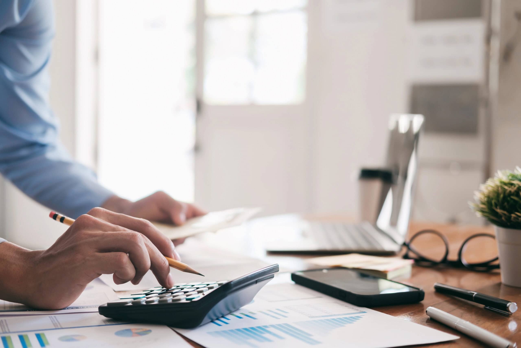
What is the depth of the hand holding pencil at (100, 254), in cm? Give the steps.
Edge pixels: (0, 277), (173, 243)
Physical size across the line of sight ≈ 18.1 cm
Size in the image = √((173 − 0)² + (277 − 243)²) = 176 px
Focal length ≈ 770 px
Distance from the camera = focal length × physical size ÷ size in the image = 770 × 18.1 ÷ 176 = 79.2 cm
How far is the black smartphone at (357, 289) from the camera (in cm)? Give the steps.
Edge pixels: (300, 271), (414, 303)
Physical size across the line of sight ≈ 13.3 cm
Size in the image = √((414 − 300)² + (303 − 271)²) = 118 px
Distance from the camera = focal length × physical size ÷ size in the image = 770 × 13.3 ÷ 118 = 86.8 cm
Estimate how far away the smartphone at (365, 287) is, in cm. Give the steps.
Edge pixels: (299, 271), (412, 303)
Physical size across the line of sight ≈ 13.3 cm
Size in the image = √((412 − 299)² + (303 − 271)²) = 117 px
Distance from the camera = focal length × physical size ÷ size in the image = 770 × 13.3 ÷ 117 = 87.5 cm
